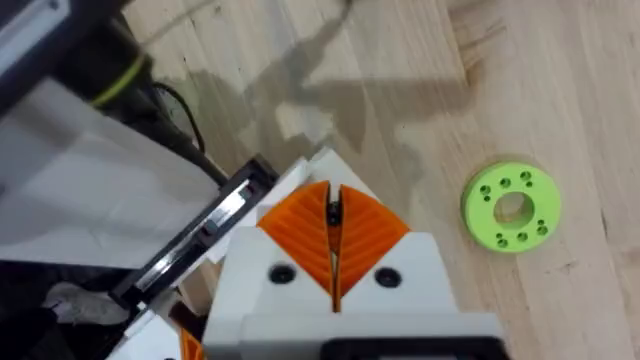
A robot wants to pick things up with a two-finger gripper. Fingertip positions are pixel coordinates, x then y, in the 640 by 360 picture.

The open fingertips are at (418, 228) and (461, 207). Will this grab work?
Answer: No

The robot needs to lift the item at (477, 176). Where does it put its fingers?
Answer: [[508, 210], [525, 146]]

